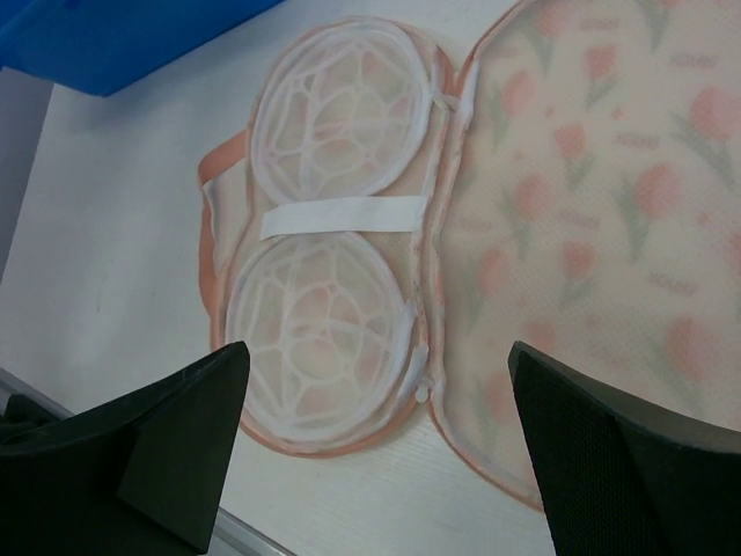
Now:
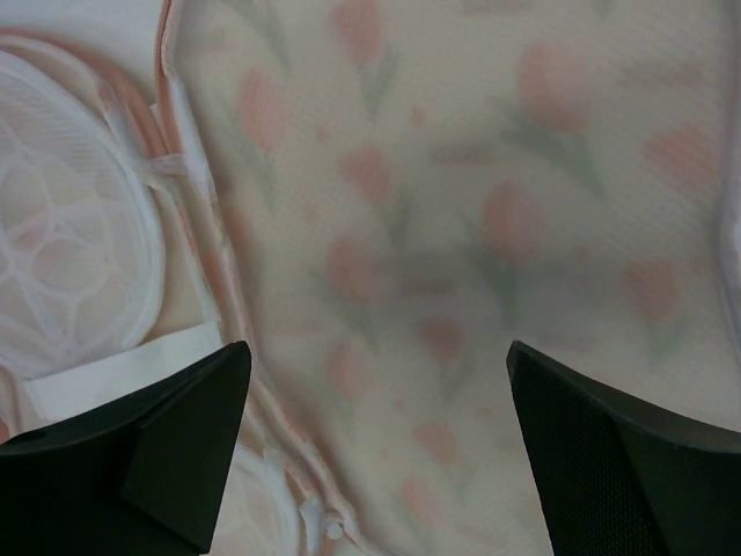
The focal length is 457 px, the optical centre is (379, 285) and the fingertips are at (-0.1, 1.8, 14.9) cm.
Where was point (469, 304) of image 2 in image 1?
[607, 239]
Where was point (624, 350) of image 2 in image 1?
[718, 298]
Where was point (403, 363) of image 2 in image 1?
[540, 270]
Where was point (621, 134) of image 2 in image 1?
out of view
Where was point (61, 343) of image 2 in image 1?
[307, 195]
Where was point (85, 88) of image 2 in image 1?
[428, 51]
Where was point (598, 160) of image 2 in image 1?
[733, 161]
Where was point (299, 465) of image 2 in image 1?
[427, 319]
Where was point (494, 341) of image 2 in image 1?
[617, 270]
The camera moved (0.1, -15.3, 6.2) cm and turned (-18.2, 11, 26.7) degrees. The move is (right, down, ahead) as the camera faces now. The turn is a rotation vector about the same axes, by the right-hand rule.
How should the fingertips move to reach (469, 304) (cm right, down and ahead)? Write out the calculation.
Same point in image 1: (607, 239)
Lens distortion: small
Without the rotation = (607, 239) rotated by (18.2, -11, -26.7) degrees = (448, 9)
Disparity in y = 9 - 304 = -295 px
Pixels from centre = 9 - 285 = -276 px
Depth = (focal length × move down - pixels from centre × move ahead) / disparity = (457 × (-15.3) - (-276) × 6.2) / (-295) = (-6992.1 - (-1711.2)) / (-295) = -5280.9 / (-295) = 17.9 cm
Right of the camera = (x - centre x) × depth / focal length = (469 - 379) × 17.9 / 457 = 3.5 cm
Down from the camera = (y - centre y) × depth / focal length = (304 - 285) × 17.9 / 457 = 0.7 cm
Offset = (right, down, depth) - fingertips = (3.5, 0.7, 17.9) - (-0.1, 1.8, 14.9) = (3.6, -1.1, 3.0) cm
Would closing now pinch that exact spot? no
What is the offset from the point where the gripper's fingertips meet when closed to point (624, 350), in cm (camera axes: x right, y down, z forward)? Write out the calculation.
Same point in image 1: (718, 298)
Lens distortion: small
Without the rotation = (718, 298) rotated by (18.2, -11, -26.7) degrees = (562, 26)
Disparity in y = 26 - 350 = -324 px
Pixels from centre = 26 - 285 = -259 px
Depth = (focal length × move down - pixels from centre × move ahead) / disparity = (457 × (-15.3) - (-259) × 6.2) / (-324) = (-6992.1 - (-1605.8)) / (-324) = -5386.3 / (-324) = 16.6 cm
Right of the camera = (x - centre x) × depth / focal length = (624 - 379) × 16.6 / 457 = 8.9 cm
Down from the camera = (y - centre y) × depth / focal length = (350 - 285) × 16.6 / 457 = 2.4 cm
Offset = (right, down, depth) - fingertips = (8.9, 2.4, 16.6) - (-0.1, 1.8, 14.9) = (9.0, 0.6, 1.7) cm
Would closing now pinch that exact spot? no
